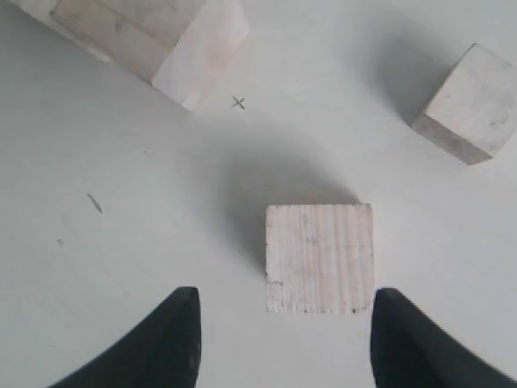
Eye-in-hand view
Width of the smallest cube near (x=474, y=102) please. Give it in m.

It measures about 0.038 meters.

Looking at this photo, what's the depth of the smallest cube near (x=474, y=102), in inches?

It's roughly 8.0 inches from the lens.

